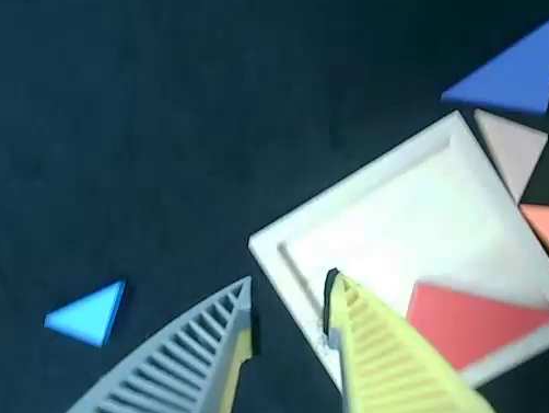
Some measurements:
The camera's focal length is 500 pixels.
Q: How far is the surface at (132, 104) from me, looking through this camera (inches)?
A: Around 10.1in.
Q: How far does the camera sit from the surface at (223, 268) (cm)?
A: Depth: 26.0cm.
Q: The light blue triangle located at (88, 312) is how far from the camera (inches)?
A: Depth: 10.4in.
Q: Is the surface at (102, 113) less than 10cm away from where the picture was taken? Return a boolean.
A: False
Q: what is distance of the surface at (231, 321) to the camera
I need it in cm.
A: It's about 11.0cm away.
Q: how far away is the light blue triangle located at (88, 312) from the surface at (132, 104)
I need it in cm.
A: Approximately 11.1cm.
